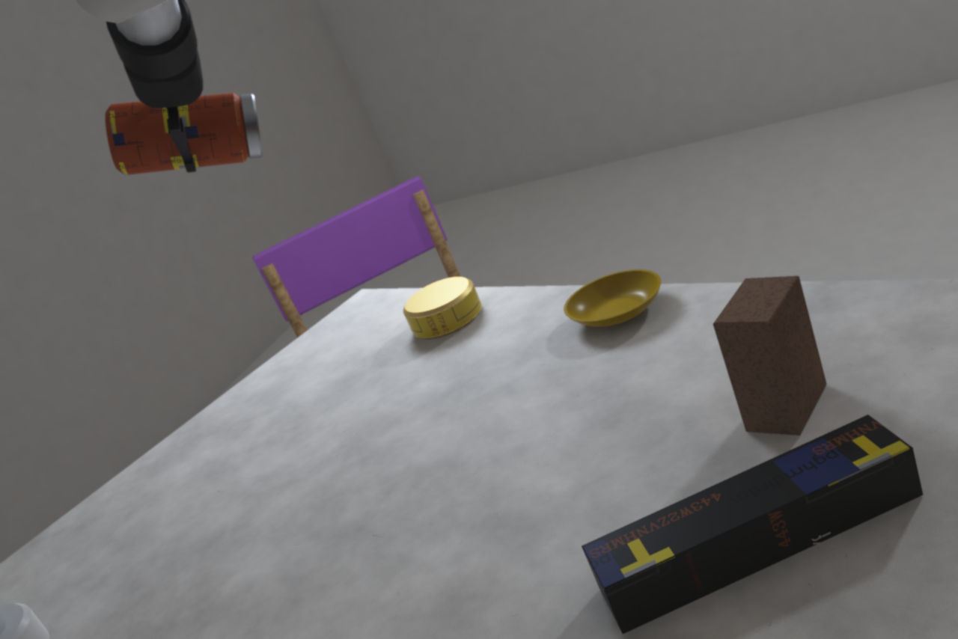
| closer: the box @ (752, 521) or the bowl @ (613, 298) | box |
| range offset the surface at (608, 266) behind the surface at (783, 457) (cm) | 283.1 |
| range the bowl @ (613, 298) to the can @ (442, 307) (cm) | 18.7 |
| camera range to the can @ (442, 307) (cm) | 96.2 |
